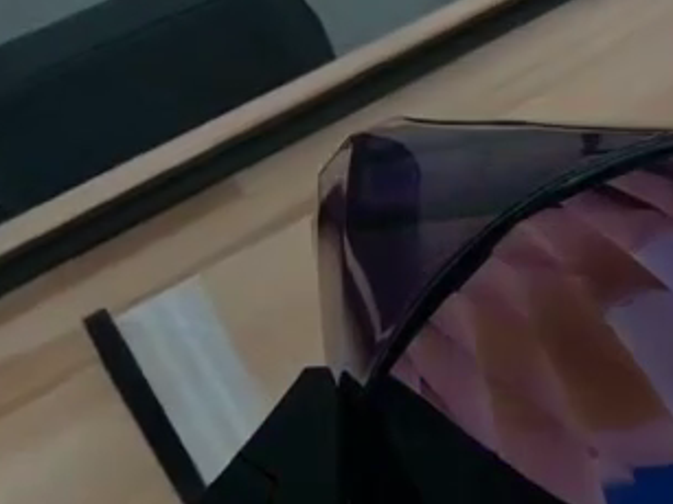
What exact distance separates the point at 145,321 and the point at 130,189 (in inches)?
6.67

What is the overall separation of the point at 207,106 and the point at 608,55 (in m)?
0.471

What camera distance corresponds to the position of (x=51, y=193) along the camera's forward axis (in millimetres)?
807

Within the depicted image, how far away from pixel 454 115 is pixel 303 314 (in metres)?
0.272

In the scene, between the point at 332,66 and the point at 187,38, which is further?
the point at 187,38

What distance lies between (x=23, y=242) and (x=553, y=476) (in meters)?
0.387

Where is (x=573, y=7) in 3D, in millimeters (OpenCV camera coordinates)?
(192, -199, 603)

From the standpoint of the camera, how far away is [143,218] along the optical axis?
471 millimetres

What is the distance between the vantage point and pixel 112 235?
0.465 meters

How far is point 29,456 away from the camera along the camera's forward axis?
423 millimetres

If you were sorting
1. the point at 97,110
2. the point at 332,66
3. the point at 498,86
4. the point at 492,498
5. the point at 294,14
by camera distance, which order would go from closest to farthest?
the point at 492,498 → the point at 332,66 → the point at 498,86 → the point at 97,110 → the point at 294,14

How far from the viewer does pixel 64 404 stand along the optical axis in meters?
0.436

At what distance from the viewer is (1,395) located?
427 mm

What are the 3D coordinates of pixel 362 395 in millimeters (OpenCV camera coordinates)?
(3, 19, 94)

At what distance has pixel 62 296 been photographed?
1.477 ft

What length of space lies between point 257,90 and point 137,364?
2.188ft

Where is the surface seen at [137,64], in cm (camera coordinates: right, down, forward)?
(-24.7, -23.0, 86.9)

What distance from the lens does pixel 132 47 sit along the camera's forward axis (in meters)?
0.874

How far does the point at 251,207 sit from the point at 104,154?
1.332 feet

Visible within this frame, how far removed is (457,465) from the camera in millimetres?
73

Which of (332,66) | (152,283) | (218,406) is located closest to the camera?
(218,406)

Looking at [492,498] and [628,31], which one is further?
[628,31]

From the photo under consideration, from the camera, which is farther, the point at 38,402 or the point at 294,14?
the point at 294,14
